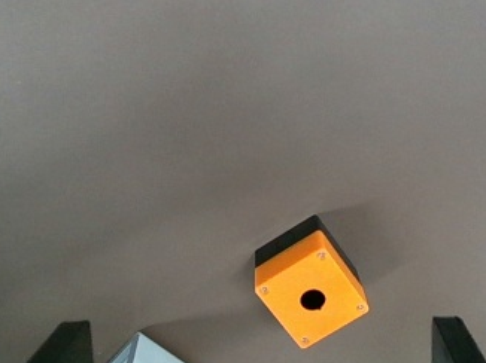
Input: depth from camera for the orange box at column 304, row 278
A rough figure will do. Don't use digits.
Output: Forty-nine centimetres.
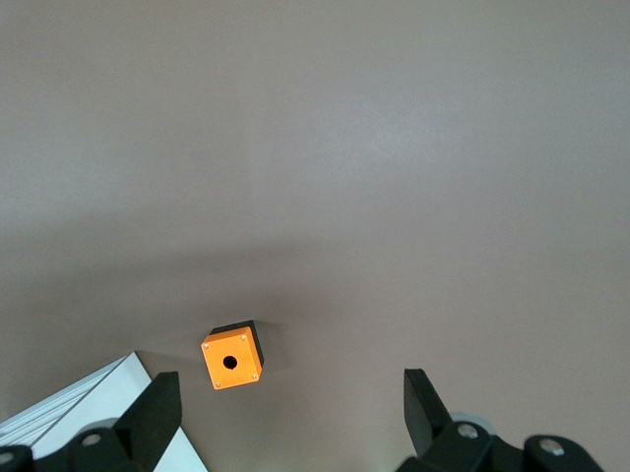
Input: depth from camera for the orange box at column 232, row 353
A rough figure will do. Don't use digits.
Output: Fifty-eight centimetres.
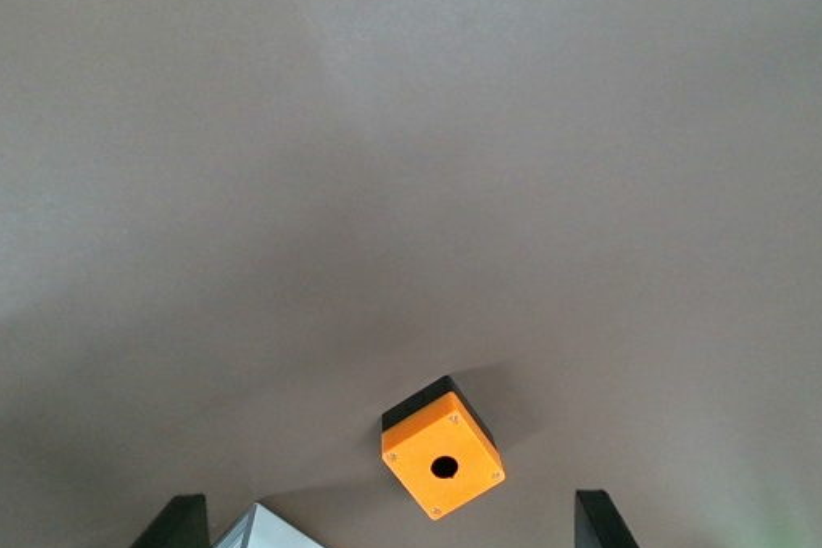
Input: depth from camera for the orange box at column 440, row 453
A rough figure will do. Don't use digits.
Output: Fifty centimetres.
